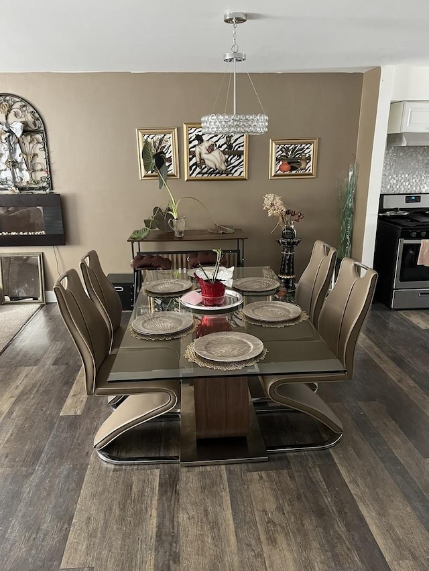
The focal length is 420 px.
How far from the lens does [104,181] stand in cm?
449

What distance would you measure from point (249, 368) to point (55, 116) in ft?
12.1

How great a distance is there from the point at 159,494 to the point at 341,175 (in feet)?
12.5

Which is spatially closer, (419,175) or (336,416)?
(336,416)

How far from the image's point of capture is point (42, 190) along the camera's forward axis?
4453 mm

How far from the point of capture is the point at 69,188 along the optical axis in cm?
448

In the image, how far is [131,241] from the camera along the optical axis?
4.18 m

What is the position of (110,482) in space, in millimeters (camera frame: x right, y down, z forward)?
(-523, 989, 2109)

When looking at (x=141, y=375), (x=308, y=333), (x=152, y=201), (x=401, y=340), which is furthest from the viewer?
(x=152, y=201)

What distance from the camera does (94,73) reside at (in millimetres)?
4195

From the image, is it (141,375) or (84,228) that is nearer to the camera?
(141,375)

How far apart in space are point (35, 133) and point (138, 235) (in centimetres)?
151

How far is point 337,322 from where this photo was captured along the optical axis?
2469 millimetres

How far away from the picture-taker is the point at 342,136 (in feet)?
14.8

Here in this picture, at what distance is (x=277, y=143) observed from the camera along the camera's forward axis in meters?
4.47

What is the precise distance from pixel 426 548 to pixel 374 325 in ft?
8.16

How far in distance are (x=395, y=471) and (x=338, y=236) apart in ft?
10.2

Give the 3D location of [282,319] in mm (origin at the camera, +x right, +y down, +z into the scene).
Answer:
(363, 182, 2240)

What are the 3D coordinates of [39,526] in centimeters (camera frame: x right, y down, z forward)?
(-77, 107, 186)

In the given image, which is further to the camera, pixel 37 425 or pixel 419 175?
pixel 419 175

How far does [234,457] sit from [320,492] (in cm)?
46

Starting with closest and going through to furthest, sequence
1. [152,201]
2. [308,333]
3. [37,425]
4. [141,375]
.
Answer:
[141,375]
[308,333]
[37,425]
[152,201]

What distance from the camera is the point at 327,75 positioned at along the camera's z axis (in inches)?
171
